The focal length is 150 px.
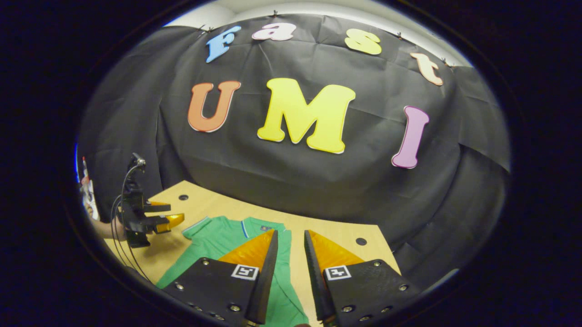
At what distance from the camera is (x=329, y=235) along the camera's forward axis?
1.702 feet

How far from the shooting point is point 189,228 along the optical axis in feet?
1.251

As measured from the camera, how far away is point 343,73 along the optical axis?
0.450m

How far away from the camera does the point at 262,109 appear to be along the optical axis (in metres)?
0.538

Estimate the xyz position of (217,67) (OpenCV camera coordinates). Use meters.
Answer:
(-0.380, -0.582, 0.490)

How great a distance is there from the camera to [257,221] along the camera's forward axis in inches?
21.36

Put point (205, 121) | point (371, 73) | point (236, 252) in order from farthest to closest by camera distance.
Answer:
point (205, 121) > point (371, 73) > point (236, 252)

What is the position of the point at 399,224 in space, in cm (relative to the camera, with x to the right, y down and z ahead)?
(59.2, 35.2, 56.9)

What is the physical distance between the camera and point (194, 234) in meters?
0.370

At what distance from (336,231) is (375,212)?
0.726 ft

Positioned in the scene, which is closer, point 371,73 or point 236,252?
point 236,252

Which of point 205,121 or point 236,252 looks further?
point 205,121

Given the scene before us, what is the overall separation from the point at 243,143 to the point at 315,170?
1.068 ft

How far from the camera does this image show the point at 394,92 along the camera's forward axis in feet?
1.379

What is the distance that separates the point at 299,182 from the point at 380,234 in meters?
0.497

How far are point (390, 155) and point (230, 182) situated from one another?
0.719 m

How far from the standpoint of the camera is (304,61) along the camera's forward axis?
0.459 m

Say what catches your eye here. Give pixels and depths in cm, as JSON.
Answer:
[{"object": "shirt", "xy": [218, 240], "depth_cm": 38.2}, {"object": "table", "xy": [336, 235], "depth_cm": 52.0}]
